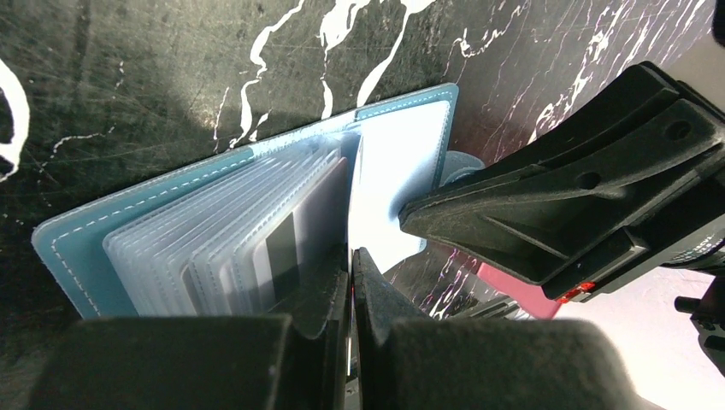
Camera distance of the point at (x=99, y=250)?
approx. 9.6cm

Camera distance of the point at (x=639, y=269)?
approx. 16.5cm

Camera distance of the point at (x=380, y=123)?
approx. 14.7cm

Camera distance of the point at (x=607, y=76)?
approx. 33.2cm

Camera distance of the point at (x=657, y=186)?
approx. 14.3cm

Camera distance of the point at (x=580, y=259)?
approx. 17.4cm

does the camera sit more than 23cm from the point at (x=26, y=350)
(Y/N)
N

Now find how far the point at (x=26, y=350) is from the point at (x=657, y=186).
approx. 21.8cm

